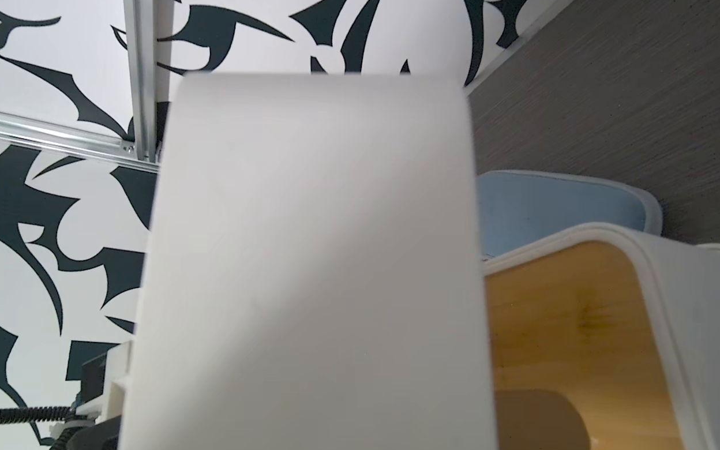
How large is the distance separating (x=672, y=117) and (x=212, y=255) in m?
0.375

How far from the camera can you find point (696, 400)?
0.100 m

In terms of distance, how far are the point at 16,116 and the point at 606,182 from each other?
77.3cm

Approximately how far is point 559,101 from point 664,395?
358 millimetres

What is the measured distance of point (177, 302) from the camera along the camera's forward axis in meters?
0.057

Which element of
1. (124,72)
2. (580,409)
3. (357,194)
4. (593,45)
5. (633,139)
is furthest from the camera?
(124,72)

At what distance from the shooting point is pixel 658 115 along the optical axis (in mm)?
334

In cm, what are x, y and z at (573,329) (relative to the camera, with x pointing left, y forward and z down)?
(-6.7, 13.0, 3.2)

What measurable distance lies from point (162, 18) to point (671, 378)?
1.712 ft

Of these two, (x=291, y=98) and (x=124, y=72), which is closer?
(x=291, y=98)

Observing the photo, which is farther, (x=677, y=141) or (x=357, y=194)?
(x=677, y=141)

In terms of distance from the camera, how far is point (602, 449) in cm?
11.6

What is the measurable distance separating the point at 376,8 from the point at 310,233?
0.451 m

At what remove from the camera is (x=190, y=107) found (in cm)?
6.8

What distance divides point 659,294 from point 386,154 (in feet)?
0.295

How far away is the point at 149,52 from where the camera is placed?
447mm

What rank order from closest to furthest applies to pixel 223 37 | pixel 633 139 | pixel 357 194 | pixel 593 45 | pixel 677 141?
1. pixel 357 194
2. pixel 677 141
3. pixel 633 139
4. pixel 593 45
5. pixel 223 37

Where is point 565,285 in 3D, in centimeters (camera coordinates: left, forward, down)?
(-6.6, 13.5, 1.9)

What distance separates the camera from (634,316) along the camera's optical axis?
0.114m

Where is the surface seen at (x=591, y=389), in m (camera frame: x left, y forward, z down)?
(-0.068, 0.122, 0.046)

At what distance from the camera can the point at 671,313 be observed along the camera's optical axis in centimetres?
10.9

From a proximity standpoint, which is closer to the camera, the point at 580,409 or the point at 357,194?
the point at 357,194

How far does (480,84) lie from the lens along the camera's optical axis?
0.514 meters
